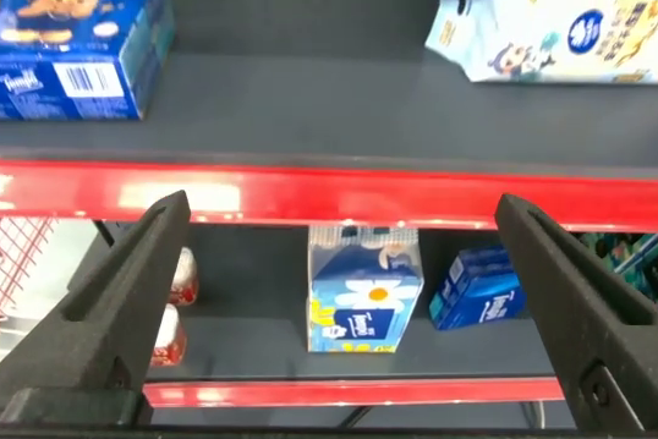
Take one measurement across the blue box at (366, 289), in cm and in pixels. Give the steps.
Actual size ≈ 13.7 cm
Endpoints: (310, 289), (421, 289)
Apparent size = 421 - 310 = 111 px
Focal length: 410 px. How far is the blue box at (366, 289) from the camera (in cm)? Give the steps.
Distance = focal length * actual size / apparent size = 410 * 13.7 / 111 = 50.6 cm
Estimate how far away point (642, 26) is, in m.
0.323
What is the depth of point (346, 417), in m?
0.925
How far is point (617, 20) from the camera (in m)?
0.317
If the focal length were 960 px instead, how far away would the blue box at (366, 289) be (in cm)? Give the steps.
Distance = focal length * actual size / apparent size = 960 * 13.7 / 111 = 118.5 cm
